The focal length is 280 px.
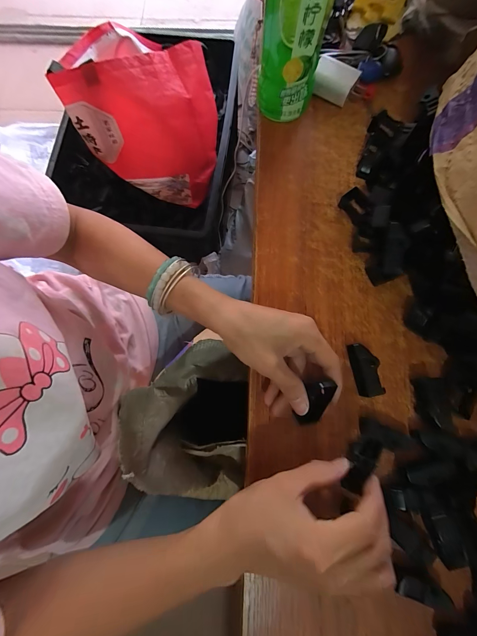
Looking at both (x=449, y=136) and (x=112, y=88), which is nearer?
(x=449, y=136)

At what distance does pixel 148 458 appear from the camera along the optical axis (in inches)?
14.56

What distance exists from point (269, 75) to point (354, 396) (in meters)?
0.340

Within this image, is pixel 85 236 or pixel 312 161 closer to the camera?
pixel 85 236

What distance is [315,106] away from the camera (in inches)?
13.26

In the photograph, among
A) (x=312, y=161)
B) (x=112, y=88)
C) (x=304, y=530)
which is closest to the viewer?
(x=304, y=530)

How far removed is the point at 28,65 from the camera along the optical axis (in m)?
1.113

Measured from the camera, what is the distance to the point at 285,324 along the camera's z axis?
0.731 feet

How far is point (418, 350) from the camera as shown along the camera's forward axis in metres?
0.282

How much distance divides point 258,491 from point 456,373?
0.220 m

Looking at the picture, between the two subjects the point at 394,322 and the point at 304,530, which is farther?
the point at 394,322

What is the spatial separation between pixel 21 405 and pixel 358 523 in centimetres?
23.8

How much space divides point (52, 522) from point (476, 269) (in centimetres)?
48.8

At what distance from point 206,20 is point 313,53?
1394 millimetres

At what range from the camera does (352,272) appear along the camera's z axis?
29.9 centimetres

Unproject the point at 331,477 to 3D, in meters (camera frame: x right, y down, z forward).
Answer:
(0.070, 0.118, 0.211)

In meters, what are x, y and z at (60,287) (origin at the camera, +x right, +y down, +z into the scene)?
(-0.232, -0.041, 0.358)

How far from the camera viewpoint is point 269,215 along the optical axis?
31.1 centimetres

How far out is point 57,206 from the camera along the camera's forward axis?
0.822 feet

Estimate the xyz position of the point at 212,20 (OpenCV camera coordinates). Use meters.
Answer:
(-0.111, -1.279, 1.152)

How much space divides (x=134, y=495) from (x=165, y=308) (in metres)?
0.257

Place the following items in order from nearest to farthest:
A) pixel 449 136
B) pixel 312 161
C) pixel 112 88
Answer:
pixel 449 136 → pixel 312 161 → pixel 112 88

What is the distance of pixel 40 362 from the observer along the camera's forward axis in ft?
0.661
